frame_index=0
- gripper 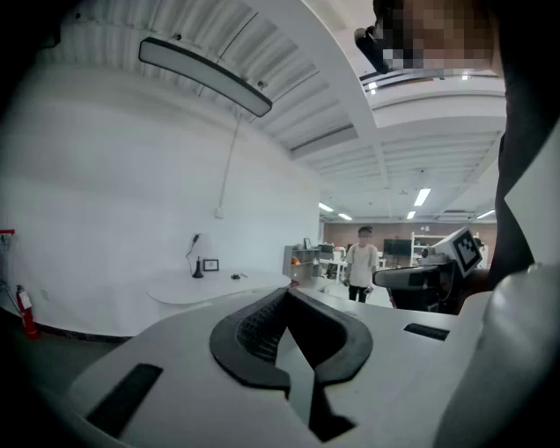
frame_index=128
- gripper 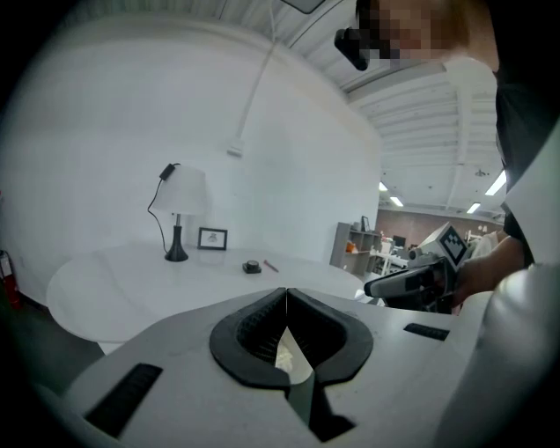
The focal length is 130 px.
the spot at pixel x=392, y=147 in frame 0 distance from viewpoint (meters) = 1.5
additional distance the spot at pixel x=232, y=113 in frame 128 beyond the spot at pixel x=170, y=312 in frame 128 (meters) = 0.4
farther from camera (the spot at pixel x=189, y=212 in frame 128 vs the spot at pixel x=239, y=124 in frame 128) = spot at pixel x=239, y=124 in frame 128
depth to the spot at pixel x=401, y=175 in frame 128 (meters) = 2.5
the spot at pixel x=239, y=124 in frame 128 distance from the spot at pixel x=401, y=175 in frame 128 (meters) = 3.7
